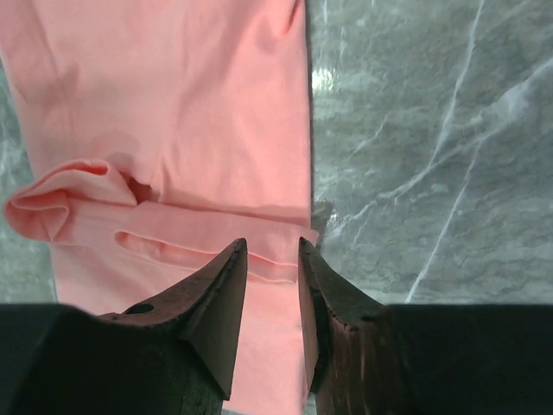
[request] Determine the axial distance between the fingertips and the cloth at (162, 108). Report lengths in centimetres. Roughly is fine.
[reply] About 11 cm.
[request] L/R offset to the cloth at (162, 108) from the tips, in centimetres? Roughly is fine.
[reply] Should be 8 cm to the left.
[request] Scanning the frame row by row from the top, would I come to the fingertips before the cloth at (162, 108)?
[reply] No.
